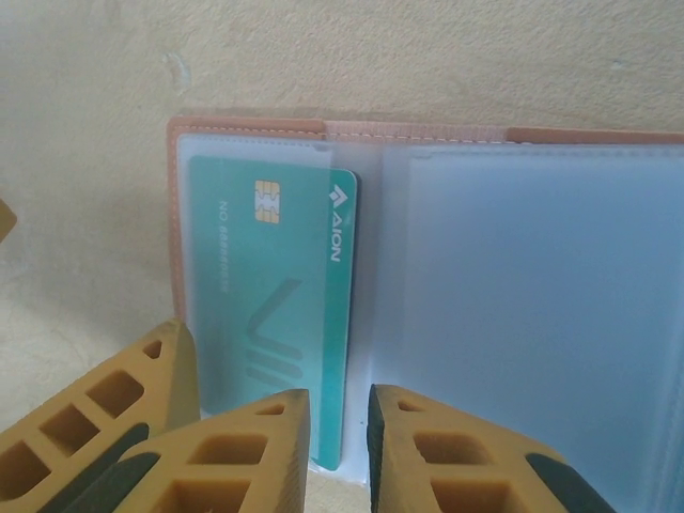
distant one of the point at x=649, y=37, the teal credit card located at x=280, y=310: The teal credit card located at x=280, y=310.
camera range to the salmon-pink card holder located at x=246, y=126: 123 mm.
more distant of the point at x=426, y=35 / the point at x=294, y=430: The point at x=426, y=35.
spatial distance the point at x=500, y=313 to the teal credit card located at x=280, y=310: 58 mm.
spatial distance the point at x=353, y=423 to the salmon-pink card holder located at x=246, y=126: 90 mm.
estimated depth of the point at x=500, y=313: 92 mm.
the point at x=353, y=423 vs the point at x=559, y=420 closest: The point at x=559, y=420.
